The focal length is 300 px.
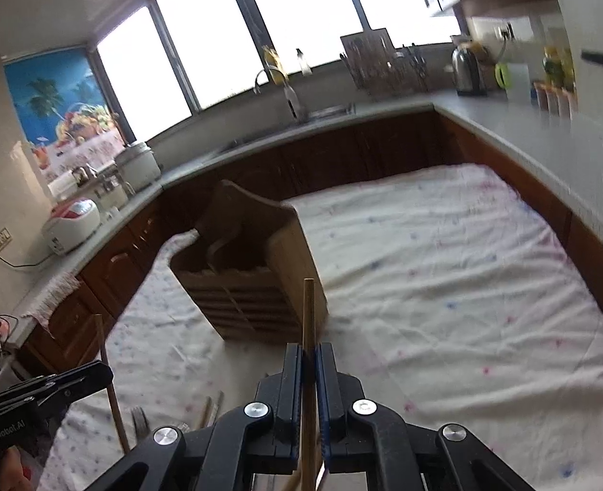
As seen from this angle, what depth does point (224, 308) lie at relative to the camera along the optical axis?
32.8 centimetres

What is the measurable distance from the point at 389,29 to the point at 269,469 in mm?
2029

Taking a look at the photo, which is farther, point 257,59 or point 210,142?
point 210,142

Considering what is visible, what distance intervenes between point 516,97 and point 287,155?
1024 millimetres

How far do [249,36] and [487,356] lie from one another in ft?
6.818

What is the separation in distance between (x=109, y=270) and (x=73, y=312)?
259mm

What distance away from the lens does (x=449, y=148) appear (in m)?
1.011

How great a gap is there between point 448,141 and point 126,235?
1.428 metres

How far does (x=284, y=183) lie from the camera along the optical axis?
1.379m

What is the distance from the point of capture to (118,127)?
1.922 meters

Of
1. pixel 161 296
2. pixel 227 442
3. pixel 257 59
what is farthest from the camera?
pixel 257 59

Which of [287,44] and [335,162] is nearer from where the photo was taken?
[335,162]

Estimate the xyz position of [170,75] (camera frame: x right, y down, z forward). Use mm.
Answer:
(-945, -1265, 1753)

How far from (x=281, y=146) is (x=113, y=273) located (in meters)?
0.927

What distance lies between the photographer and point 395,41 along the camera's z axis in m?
1.424

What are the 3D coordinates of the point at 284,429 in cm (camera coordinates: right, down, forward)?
(-0.5, 5.3, 7.3)

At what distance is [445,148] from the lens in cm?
107.8

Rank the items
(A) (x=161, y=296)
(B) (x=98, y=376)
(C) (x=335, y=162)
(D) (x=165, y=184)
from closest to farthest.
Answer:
(B) (x=98, y=376) < (A) (x=161, y=296) < (C) (x=335, y=162) < (D) (x=165, y=184)

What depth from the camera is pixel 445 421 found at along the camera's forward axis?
19.3cm

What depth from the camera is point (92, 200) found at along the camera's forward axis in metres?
1.337

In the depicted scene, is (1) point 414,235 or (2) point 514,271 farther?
(1) point 414,235

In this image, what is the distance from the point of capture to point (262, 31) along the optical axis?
153.3 cm

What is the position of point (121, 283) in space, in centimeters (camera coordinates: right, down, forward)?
(-79.1, 14.8, 111.6)
